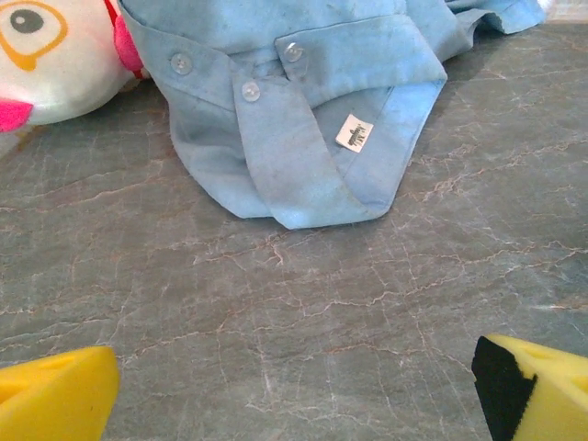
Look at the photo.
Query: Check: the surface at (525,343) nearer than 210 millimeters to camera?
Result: yep
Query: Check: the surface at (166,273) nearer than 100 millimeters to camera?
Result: nope
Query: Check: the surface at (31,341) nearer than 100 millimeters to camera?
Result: nope
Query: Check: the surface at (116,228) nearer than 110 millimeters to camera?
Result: nope
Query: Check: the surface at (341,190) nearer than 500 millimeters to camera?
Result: yep
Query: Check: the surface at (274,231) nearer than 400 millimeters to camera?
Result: yep
